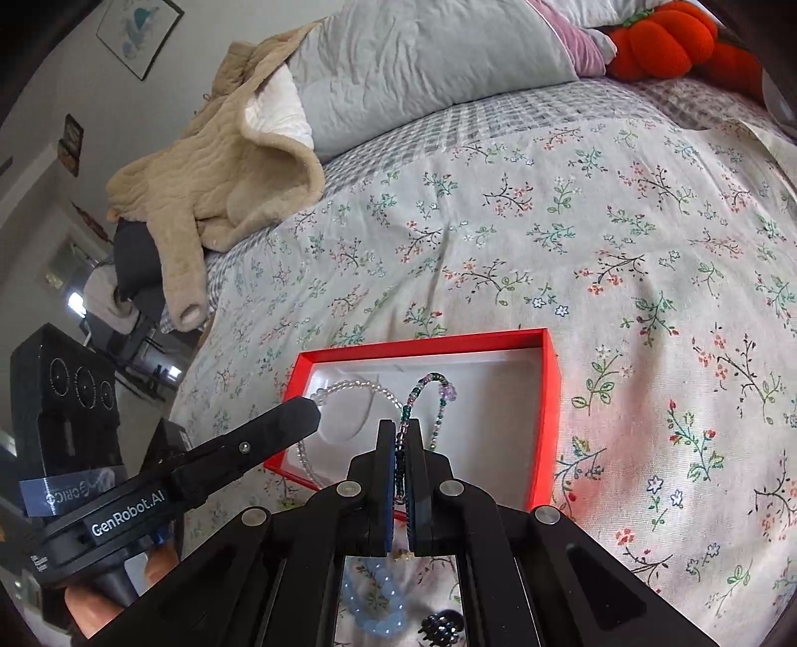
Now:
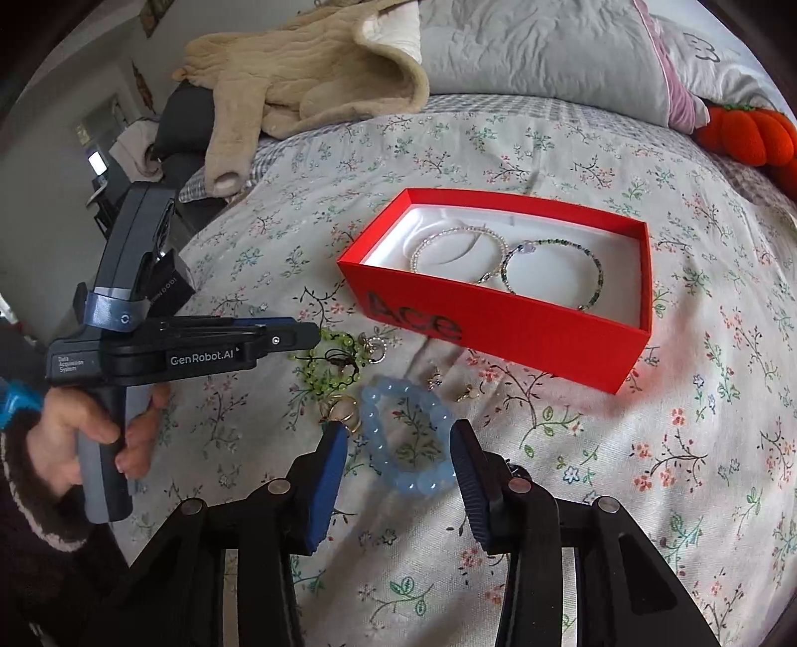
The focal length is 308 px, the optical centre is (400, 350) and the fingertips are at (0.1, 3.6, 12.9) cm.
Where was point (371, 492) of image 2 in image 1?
[355, 630]
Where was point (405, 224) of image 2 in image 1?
[313, 389]
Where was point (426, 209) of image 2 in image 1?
[326, 370]
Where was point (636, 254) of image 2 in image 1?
[539, 373]
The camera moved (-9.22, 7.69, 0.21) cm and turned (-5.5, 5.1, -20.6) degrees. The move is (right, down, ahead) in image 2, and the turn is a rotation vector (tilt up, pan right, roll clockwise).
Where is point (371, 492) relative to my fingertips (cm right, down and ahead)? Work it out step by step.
Same point in image 1: (355, 630)
Lens distortion: too large to triangulate
Depth by eye: about 15.3 cm
Right of the camera: about -1.5 cm
Down from the camera: about 7.7 cm
Offset = (right, down, depth) - fingertips = (-1.5, 7.7, 15.3) - (0.1, 3.6, 12.9) = (-1.6, 4.1, 2.4) cm
Is that point where the fingertips would close? no
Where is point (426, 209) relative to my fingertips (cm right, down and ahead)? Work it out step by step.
Same point in image 1: (326, 370)
Lens distortion: small
Corrected for the turn = (326, 370) rotated by (5.5, -5.1, 20.6) degrees = (300, 308)
Shift in x = 300 - 426 = -126 px
Pixels from centre = 300 - 400 = -100 px
Depth = (focal length * move right - pixels from centre * move ahead) / shift = (308 * (-9.22) - (-100) * 0.21) / (-126) = (-2839.76 - (-21)) / (-126) = -2818.76 / (-126) = 22.4 cm
Right of the camera: about 2.1 cm
Down from the camera: about -11.1 cm
Offset = (right, down, depth) - fingertips = (2.1, -11.1, 22.4) - (0.1, 3.6, 12.9) = (2.0, -14.7, 9.5) cm
Is that point where the fingertips would close? no
